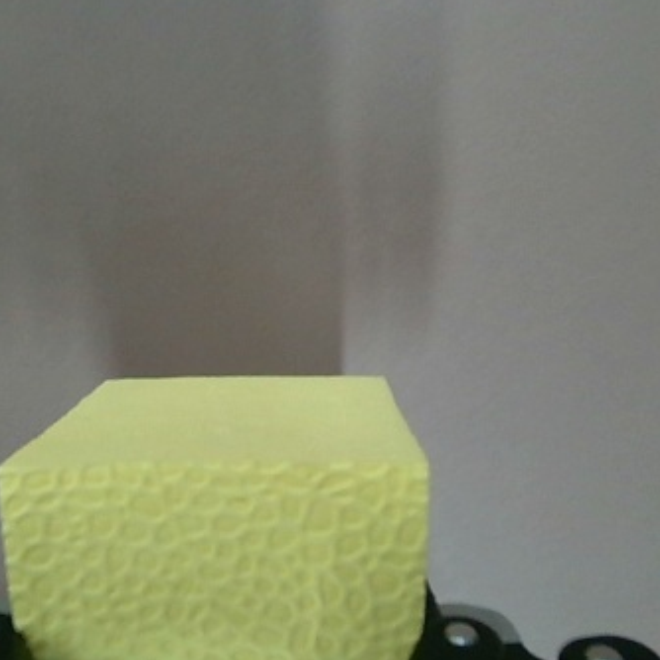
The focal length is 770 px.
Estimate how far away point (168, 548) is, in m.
0.106
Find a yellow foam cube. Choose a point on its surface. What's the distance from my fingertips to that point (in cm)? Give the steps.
Where the fingertips would meet: at (240, 590), depth: about 16.4 cm
Yellow foam cube: at (214, 538), depth: about 10.5 cm
Ahead = object depth - fingertip depth = 10.5 - 16.4 = -5.9 cm
Right of the fingertips: about 0.0 cm
Down from the fingertips: about -3.0 cm
Distance = sqrt(ahead^2 + right^2 + down^2) = sqrt((-5.9)^2 + 0.0^2 + (-3.0)^2) = 6.6 cm
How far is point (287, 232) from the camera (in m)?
0.206
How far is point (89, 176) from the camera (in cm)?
20.2
